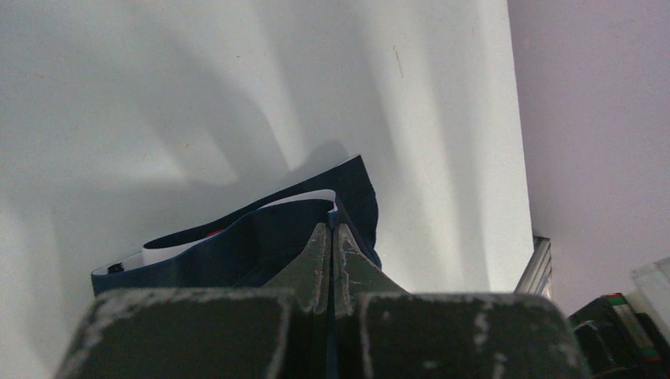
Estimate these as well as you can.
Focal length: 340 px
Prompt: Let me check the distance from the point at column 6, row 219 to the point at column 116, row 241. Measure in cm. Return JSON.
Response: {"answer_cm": 3.5}

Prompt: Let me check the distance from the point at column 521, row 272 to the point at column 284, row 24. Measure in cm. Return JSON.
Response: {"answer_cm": 51.5}

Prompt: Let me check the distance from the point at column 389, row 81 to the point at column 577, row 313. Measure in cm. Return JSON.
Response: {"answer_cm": 19.2}

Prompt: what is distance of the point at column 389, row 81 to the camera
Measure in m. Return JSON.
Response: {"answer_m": 0.262}

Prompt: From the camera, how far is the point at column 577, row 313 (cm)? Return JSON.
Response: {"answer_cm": 18.0}

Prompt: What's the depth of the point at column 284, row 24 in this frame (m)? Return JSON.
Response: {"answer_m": 0.190}

